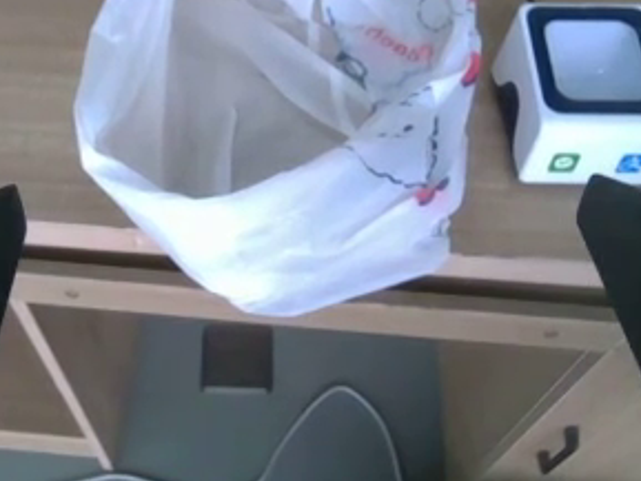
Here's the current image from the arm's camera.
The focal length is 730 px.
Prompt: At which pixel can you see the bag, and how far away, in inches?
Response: x=285, y=69, 21.2in

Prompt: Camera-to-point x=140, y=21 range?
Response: about 18.2in

